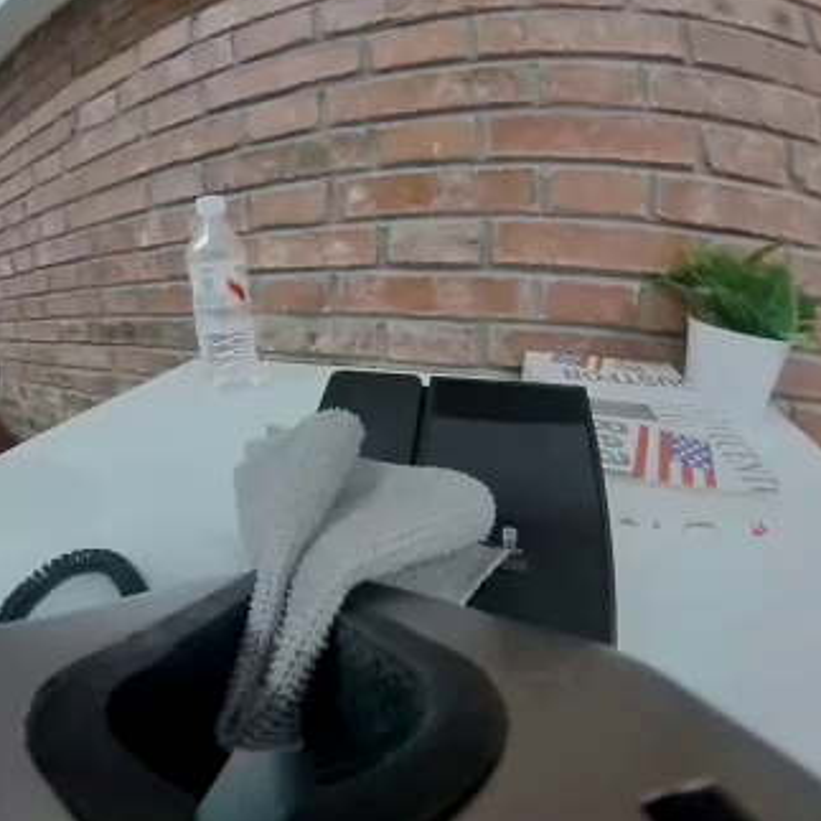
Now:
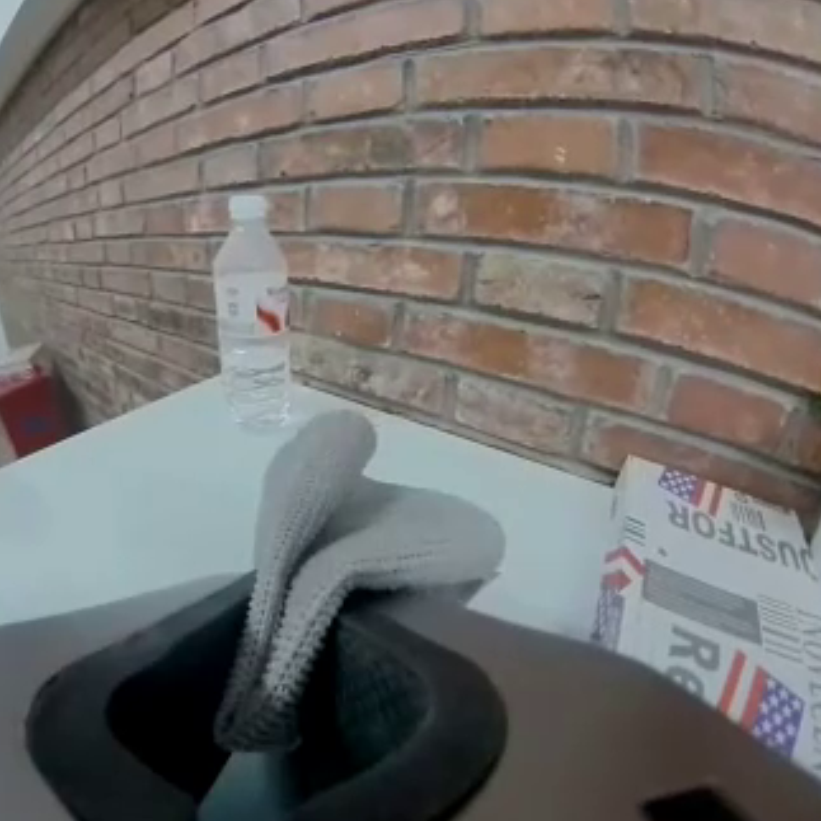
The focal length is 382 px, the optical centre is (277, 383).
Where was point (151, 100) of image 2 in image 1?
[94, 134]
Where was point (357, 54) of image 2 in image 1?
[280, 89]
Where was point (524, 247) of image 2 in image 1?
[419, 216]
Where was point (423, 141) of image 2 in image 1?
[336, 150]
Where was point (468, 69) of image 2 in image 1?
[366, 95]
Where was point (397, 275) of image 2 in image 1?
[327, 253]
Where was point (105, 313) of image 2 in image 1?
[50, 341]
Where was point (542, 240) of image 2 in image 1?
[431, 208]
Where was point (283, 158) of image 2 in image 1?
[225, 174]
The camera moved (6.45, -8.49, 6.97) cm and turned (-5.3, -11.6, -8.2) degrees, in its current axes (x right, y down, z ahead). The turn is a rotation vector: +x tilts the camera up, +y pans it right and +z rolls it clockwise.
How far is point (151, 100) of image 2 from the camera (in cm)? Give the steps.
Match in image 1: (94, 134)
Lens distortion: too large to triangulate
Estimated depth ≈ 52.2 cm
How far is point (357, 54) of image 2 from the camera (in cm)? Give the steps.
Match in image 1: (280, 89)
Lens distortion: too large to triangulate
Estimated depth ≈ 30.4 cm
